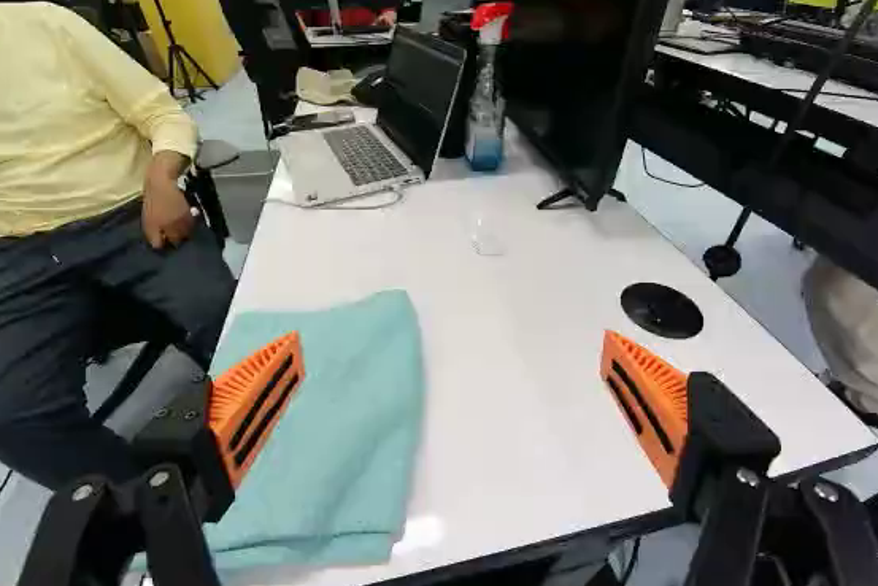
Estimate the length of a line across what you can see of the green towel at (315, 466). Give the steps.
True span ≈ 23.4 cm
Opposite edges: (312, 566), (321, 310)
Apparent span = √((321 − 312)² + (566 − 310)²) = 256 px
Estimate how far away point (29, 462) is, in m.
0.616
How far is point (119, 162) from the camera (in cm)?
80.2
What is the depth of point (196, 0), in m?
3.669
